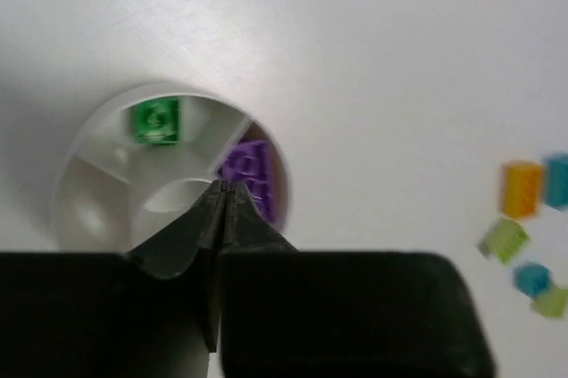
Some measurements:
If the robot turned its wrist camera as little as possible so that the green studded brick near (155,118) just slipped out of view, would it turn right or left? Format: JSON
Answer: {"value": "right"}
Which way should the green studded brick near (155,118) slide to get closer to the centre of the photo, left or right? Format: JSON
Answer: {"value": "right"}
